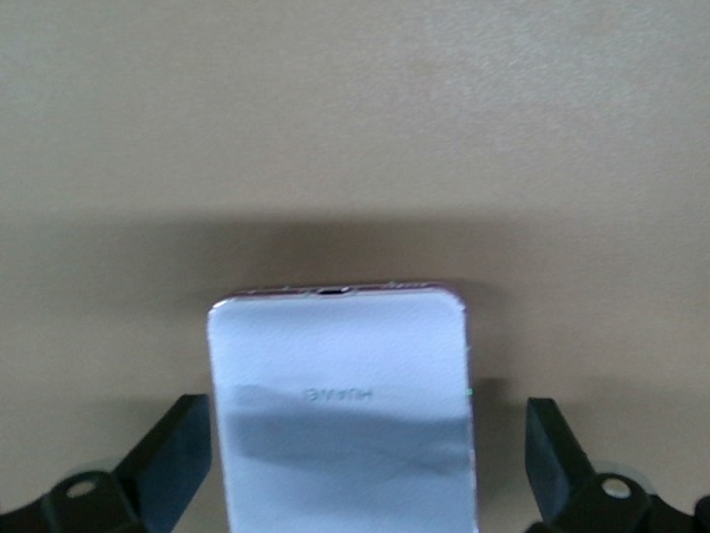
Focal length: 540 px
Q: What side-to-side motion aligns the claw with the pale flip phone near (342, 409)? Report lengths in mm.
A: 5 millimetres left
